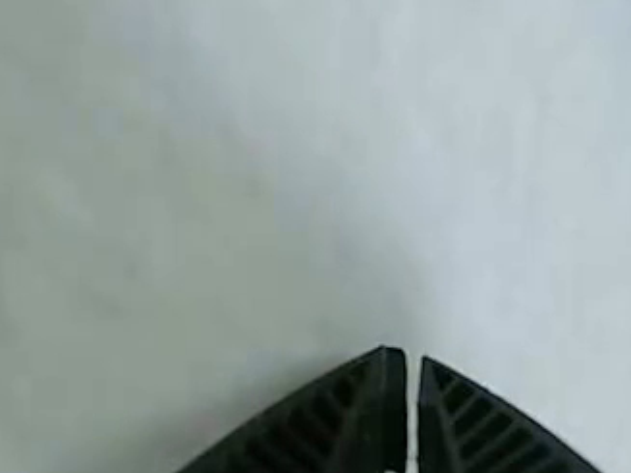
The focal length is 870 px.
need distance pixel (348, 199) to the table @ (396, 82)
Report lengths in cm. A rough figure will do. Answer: 2 cm
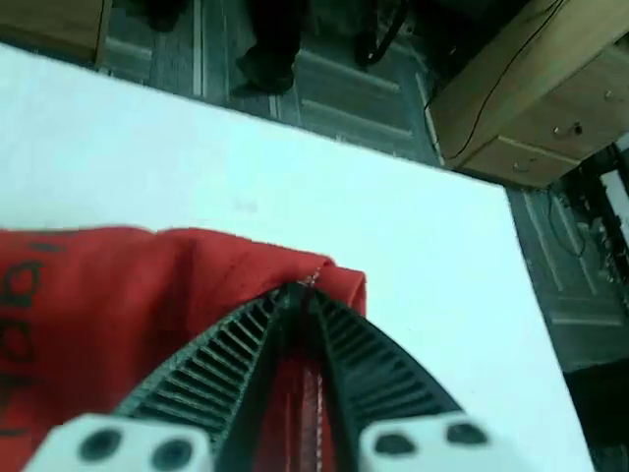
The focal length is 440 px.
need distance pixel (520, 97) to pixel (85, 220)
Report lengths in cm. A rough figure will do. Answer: 149 cm
